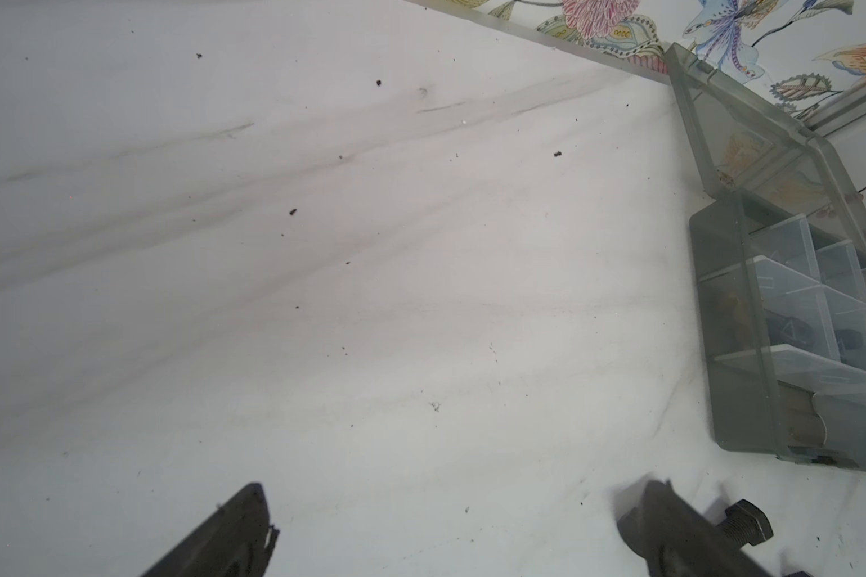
### Which way, right or left, should a helper shove the black hex-head screw near column 744, row 525, as seen by the camera, so the gap between it and the gripper shrinks?
left

### Should someone who says the black hex-head screw near column 744, row 525 appears left of the gripper in the wrist camera view be corrected?
yes

